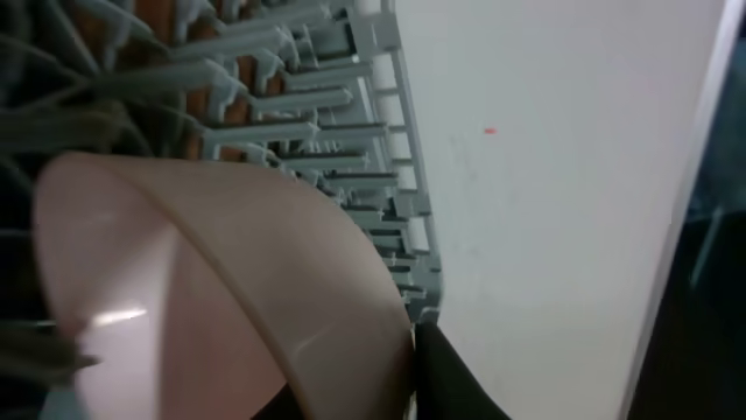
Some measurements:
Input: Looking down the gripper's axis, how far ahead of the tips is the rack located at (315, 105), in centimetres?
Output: Still 21.7 cm.
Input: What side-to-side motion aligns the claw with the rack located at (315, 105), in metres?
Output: Roughly 0.045 m to the left for the rack located at (315, 105).
